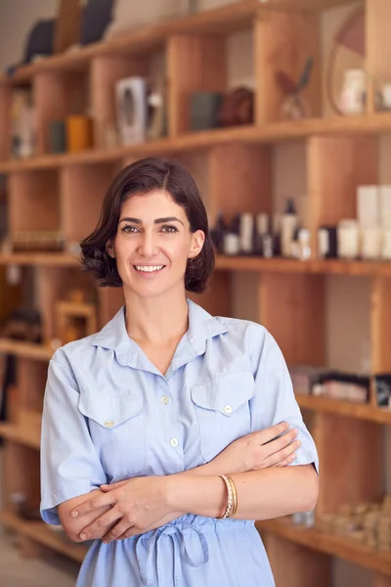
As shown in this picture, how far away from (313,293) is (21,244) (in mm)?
1941

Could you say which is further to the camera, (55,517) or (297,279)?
(297,279)

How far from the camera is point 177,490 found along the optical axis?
5.51 feet

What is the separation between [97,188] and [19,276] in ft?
3.33

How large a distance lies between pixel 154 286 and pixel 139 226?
0.12m

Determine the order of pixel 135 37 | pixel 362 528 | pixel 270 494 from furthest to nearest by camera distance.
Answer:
pixel 135 37
pixel 362 528
pixel 270 494

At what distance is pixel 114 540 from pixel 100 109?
2920 mm

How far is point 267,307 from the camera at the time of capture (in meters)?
3.46

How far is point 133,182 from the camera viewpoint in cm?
181

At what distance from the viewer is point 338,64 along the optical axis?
340 cm

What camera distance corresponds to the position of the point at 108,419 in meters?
1.77

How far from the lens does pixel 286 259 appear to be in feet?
10.7

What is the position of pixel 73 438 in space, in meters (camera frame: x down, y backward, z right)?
(0.28, -1.78, -0.24)

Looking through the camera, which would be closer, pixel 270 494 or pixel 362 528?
pixel 270 494

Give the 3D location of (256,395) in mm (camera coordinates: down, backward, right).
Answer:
(205, -1831, 123)

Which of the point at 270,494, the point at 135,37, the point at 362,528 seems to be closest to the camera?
the point at 270,494

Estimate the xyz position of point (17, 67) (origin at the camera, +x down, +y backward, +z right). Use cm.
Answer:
(-122, -491, -96)

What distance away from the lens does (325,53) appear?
3480mm

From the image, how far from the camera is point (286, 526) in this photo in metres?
3.35

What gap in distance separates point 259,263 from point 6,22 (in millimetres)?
3019

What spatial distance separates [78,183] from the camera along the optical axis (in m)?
4.61

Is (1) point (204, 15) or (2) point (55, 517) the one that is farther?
(1) point (204, 15)

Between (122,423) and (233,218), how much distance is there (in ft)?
6.49
